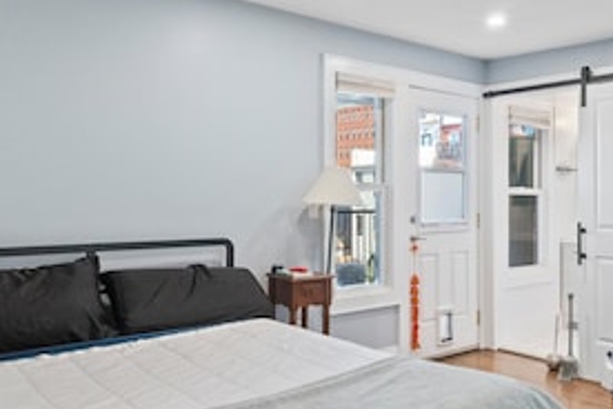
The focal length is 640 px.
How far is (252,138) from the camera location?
13.4 feet

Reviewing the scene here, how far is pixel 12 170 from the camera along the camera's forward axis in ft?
10.9

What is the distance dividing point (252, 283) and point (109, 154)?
3.31ft

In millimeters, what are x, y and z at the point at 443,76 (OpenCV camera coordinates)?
(1117, -1027, 5023)

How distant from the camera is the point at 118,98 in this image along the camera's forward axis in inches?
142

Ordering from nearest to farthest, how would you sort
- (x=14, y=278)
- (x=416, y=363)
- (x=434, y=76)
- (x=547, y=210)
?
1. (x=416, y=363)
2. (x=14, y=278)
3. (x=434, y=76)
4. (x=547, y=210)

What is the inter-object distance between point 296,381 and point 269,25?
2.56 meters

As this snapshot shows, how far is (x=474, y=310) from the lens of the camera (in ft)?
17.3

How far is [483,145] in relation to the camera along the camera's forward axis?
525 centimetres

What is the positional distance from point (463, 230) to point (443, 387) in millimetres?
3217

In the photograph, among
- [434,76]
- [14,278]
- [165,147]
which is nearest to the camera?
[14,278]

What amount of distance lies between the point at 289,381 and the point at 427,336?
2.85 m

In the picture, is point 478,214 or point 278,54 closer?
point 278,54

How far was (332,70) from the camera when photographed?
14.4 ft

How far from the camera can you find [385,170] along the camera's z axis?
4.73 metres

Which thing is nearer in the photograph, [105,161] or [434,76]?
[105,161]

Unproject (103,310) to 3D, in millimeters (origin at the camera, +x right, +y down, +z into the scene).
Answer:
(-940, 505, 3249)

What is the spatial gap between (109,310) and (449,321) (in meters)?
2.79

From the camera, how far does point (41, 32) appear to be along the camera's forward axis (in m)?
3.39

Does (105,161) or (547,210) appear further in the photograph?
(547,210)

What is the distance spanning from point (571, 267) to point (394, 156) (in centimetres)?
255

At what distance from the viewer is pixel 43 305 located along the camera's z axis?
3.02 meters

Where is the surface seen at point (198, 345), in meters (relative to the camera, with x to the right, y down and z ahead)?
(-0.44, 0.61, 2.88)
